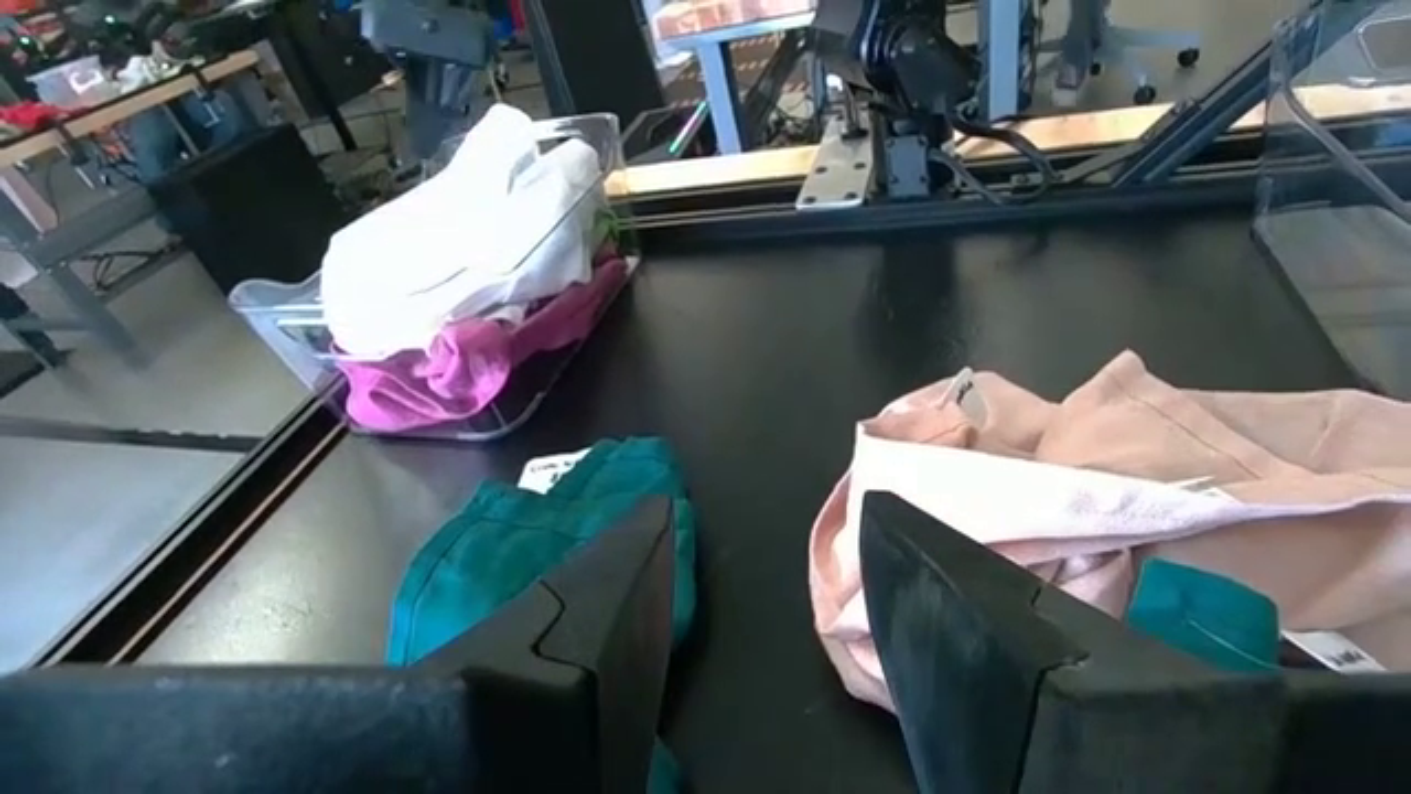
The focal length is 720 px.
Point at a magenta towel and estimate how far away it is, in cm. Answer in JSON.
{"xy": [419, 389], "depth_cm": 42.1}
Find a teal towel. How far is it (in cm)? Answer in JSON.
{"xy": [1198, 609], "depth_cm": 19.5}
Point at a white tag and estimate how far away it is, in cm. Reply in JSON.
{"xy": [1326, 647], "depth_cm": 19.2}
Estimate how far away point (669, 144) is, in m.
1.741
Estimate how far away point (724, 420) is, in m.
0.392
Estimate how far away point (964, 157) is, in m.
0.530
